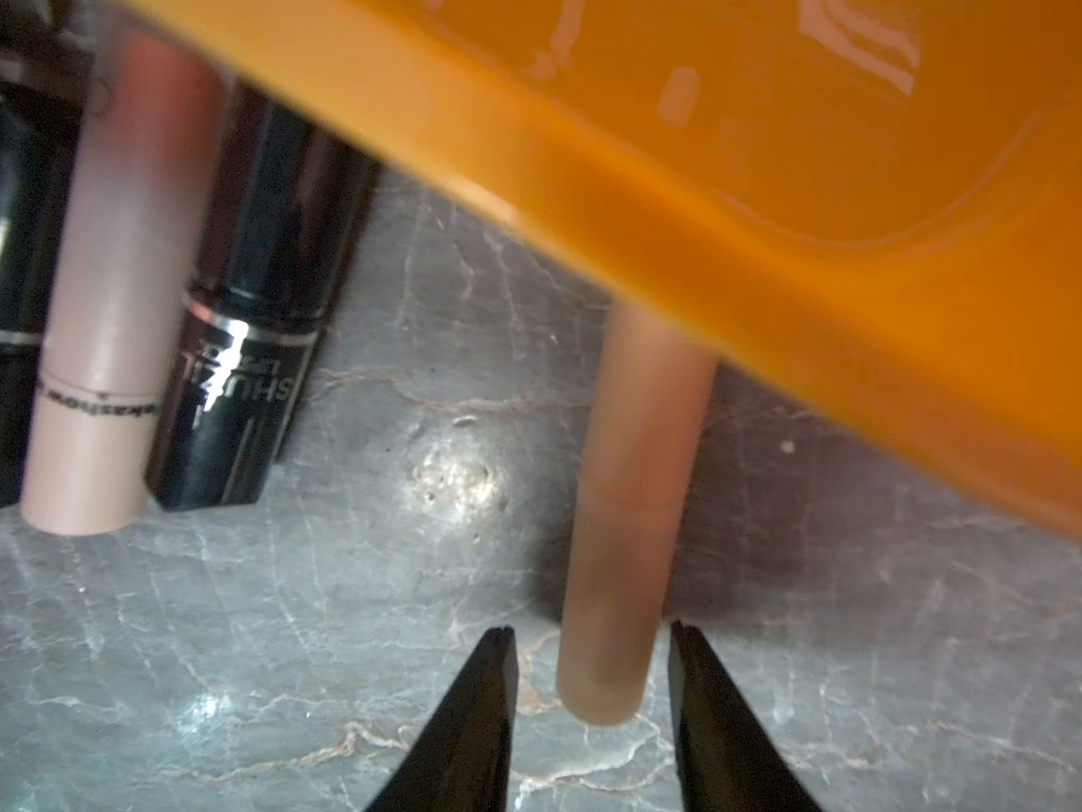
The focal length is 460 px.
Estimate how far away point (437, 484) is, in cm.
10.2
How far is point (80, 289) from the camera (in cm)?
7.8
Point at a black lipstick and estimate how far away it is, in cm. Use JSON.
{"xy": [292, 176], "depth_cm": 7.1}
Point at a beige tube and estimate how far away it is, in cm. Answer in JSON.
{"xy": [147, 142], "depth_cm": 7.3}
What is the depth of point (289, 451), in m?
0.10
